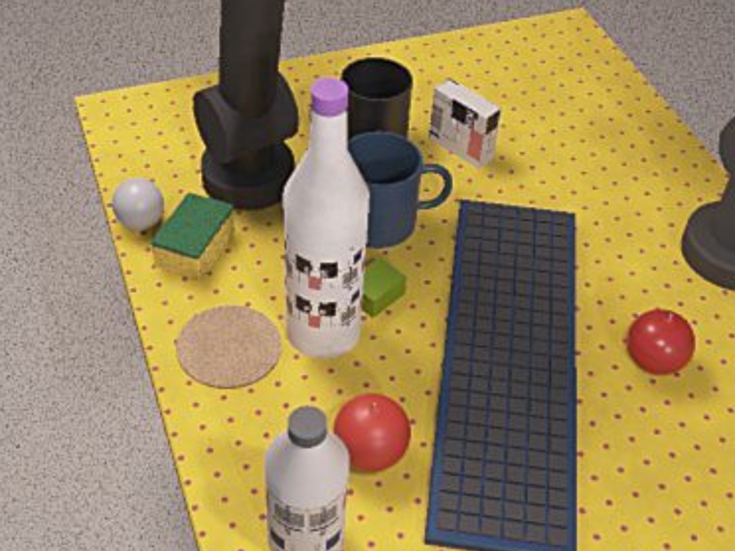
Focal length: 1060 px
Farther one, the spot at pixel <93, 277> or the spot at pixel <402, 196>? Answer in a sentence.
The more distant is the spot at pixel <93, 277>.
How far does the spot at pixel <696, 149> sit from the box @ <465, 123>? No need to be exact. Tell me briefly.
Around 0.30 m.
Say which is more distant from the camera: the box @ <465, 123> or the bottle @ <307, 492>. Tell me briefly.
The box.
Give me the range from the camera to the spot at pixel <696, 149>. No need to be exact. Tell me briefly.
1.30 m.
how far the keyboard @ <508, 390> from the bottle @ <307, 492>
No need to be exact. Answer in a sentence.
I get 0.29 m.
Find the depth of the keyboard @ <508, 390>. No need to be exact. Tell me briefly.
Maybe 1.02 m.
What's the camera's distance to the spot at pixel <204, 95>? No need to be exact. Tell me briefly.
1.11 m or so.
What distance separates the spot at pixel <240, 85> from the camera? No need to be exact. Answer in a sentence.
I'd say 1.08 m.
